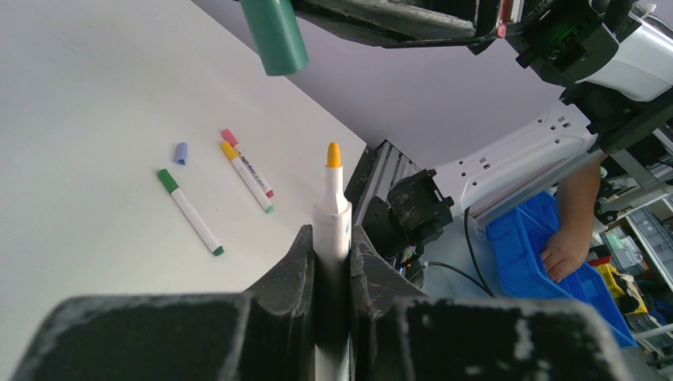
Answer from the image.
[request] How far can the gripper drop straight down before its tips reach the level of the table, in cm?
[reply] 25.1
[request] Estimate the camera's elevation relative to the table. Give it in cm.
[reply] 35.2
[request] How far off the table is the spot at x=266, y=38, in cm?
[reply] 31.1
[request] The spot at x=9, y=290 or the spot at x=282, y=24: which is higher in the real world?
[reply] spot at x=282, y=24
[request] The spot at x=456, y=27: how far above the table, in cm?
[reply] 33.7
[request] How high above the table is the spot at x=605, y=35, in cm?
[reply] 37.5
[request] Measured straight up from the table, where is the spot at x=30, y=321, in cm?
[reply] 0.0
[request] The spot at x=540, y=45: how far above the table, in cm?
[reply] 34.8
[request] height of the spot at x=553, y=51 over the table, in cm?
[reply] 35.1
